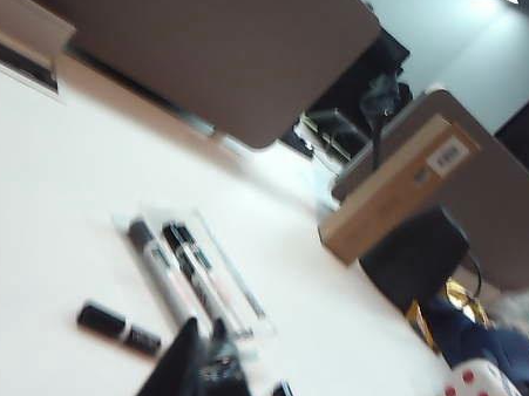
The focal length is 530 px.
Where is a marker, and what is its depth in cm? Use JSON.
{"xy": [95, 318], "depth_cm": 37.4}
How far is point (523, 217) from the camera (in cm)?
139.1
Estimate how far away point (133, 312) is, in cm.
42.5
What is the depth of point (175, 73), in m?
0.820
